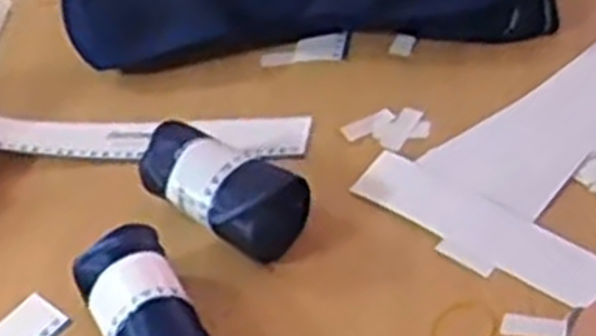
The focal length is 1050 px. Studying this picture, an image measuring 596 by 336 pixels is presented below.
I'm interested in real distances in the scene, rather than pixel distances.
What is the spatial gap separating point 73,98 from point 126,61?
43mm

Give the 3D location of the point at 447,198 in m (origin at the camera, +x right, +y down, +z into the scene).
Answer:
(0.082, 0.017, 0.573)

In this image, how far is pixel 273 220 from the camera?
56.9 cm

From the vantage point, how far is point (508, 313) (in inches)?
20.61

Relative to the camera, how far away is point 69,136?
2.242 ft

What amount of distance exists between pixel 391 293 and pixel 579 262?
10.0cm

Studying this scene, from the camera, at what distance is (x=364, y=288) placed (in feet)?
1.83

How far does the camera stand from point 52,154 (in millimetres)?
671

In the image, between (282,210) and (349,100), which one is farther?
(349,100)

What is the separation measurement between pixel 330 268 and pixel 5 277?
0.608 feet

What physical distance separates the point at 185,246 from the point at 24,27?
24.9 centimetres

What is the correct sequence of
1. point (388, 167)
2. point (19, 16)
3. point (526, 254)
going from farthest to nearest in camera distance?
point (19, 16), point (388, 167), point (526, 254)

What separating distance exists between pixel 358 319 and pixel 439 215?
74 mm

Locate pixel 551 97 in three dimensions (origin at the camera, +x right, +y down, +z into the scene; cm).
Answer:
(14.7, -4.1, 60.0)

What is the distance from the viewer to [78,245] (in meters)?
0.61

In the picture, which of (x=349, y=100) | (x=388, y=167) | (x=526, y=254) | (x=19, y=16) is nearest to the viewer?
(x=526, y=254)

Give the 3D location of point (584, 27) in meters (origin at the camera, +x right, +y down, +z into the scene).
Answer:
(0.177, -0.088, 0.643)

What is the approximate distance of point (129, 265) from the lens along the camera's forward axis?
0.55 meters

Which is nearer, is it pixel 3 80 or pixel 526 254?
pixel 526 254

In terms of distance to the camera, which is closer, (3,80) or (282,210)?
(282,210)

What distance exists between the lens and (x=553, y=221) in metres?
0.55

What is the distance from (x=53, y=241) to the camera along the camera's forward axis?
61.9cm

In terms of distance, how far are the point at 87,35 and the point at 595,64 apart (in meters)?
0.33
